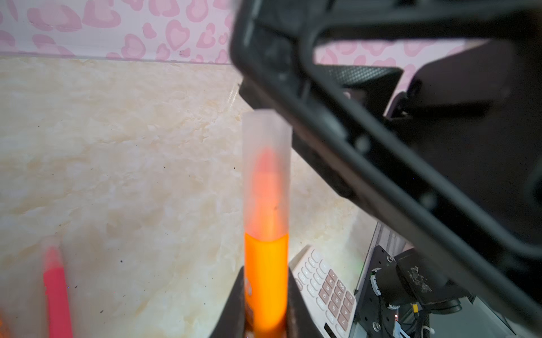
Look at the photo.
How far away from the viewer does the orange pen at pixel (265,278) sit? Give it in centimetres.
Roughly 5.9 centimetres.
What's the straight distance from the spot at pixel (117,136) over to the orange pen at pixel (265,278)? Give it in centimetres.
Roughly 39.2 centimetres.
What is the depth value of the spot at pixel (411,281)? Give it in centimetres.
Roughly 31.2 centimetres.
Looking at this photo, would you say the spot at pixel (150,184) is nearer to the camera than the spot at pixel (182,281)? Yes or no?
No.
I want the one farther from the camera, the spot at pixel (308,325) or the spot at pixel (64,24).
The spot at pixel (64,24).
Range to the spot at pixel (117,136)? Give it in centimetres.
Roughly 33.8 centimetres.
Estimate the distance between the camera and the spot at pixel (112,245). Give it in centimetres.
Roughly 24.5 centimetres.
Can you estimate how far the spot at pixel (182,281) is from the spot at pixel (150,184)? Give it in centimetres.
Roughly 15.3 centimetres.
